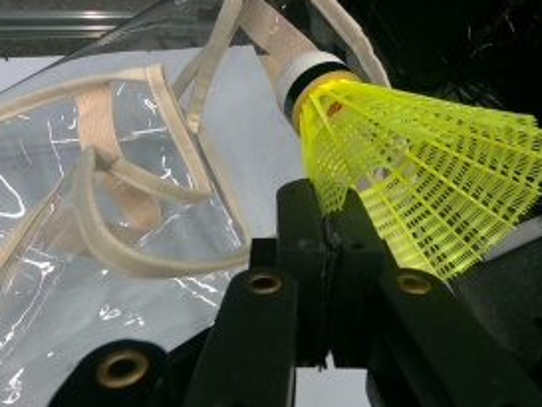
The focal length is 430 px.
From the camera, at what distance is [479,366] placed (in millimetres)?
54

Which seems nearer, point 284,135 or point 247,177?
point 247,177

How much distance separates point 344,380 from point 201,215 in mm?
181

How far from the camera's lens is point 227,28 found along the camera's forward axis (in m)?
0.27

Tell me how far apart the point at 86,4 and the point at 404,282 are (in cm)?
146.4

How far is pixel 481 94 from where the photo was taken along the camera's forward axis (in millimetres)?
1736

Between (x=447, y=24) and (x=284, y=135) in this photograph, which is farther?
(x=447, y=24)

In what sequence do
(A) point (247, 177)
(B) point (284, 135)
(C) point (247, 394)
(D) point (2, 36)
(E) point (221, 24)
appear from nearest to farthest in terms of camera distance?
(C) point (247, 394) < (E) point (221, 24) < (A) point (247, 177) < (B) point (284, 135) < (D) point (2, 36)

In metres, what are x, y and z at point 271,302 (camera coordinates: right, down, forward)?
(0.000, 0.015, 0.068)

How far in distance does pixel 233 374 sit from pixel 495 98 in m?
1.99

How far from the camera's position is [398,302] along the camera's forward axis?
0.222 feet

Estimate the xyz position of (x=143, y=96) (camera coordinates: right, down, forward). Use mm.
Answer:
(-83, -70, 281)

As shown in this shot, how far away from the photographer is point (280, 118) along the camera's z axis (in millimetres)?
459

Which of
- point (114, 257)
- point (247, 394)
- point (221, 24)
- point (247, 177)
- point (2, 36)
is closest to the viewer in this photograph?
point (247, 394)

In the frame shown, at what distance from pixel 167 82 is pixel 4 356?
0.20m

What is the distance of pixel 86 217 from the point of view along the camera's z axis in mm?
151

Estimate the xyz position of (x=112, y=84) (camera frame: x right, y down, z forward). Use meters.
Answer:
(-0.102, -0.077, 0.276)

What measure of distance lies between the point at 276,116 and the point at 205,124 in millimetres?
82

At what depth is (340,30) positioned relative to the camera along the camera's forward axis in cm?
25.5

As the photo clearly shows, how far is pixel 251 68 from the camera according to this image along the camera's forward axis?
472 mm

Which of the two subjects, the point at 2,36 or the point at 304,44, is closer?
the point at 304,44

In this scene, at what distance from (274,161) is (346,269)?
1.168ft

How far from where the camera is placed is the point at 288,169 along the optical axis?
432 mm
